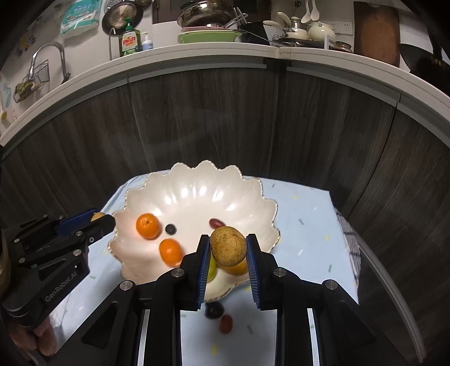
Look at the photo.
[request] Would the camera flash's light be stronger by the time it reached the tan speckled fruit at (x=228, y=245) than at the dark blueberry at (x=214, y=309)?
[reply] yes
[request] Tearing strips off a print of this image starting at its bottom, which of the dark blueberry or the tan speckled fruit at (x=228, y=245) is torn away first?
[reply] the dark blueberry
